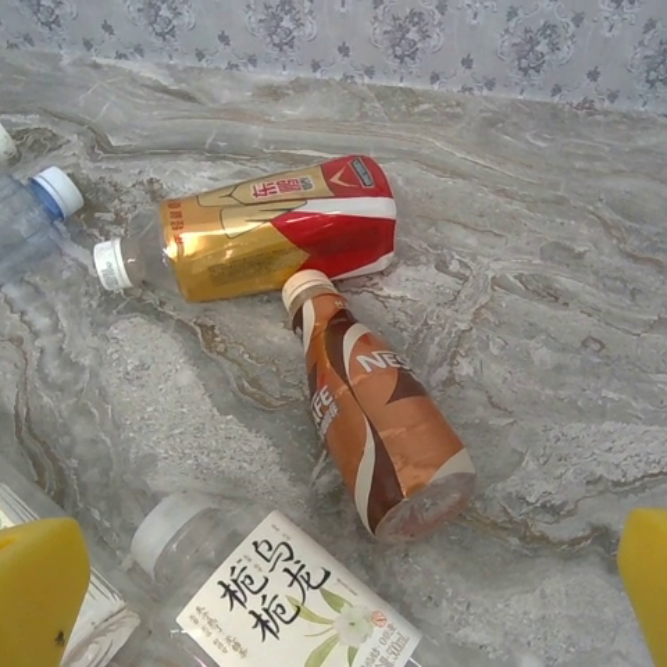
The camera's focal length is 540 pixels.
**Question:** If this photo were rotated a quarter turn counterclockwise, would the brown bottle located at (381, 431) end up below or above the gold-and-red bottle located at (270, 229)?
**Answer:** Above

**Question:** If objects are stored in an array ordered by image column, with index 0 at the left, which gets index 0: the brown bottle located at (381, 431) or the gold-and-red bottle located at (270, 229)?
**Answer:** The gold-and-red bottle

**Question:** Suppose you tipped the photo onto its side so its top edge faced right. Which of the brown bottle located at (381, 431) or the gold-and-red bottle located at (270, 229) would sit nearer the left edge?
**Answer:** The brown bottle

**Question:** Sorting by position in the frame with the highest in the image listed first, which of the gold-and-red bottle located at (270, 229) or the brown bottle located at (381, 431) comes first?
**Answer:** The gold-and-red bottle

